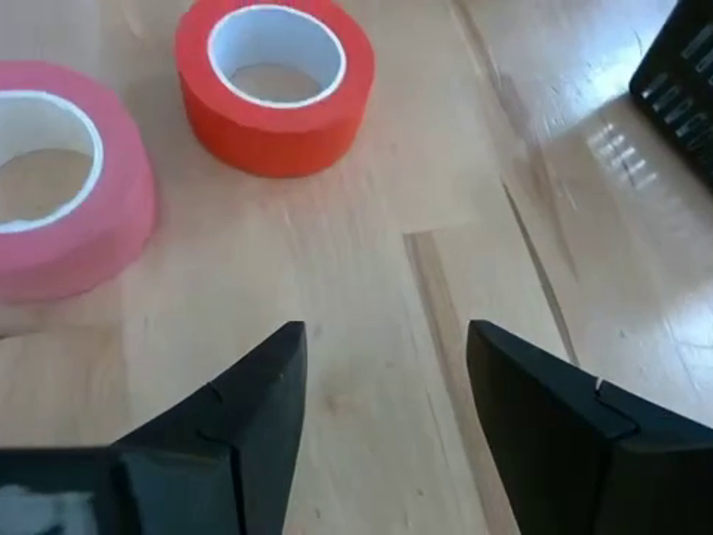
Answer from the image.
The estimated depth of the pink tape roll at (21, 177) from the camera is 5.6 inches.
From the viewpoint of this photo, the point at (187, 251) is 5.7 inches away.
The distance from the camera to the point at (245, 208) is 6.1 inches.
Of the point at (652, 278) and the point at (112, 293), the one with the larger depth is the point at (652, 278).
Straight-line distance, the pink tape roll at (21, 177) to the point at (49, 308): 1.7 inches.
